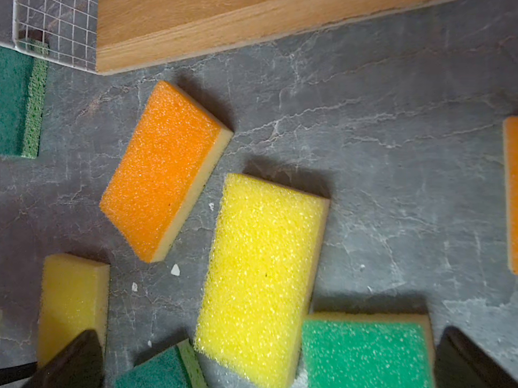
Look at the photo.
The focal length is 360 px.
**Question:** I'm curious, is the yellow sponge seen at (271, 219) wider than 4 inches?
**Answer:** No.

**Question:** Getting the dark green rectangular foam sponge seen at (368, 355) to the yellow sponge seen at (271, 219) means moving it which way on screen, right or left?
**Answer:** Left.

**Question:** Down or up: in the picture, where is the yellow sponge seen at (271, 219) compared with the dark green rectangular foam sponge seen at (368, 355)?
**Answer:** Up.

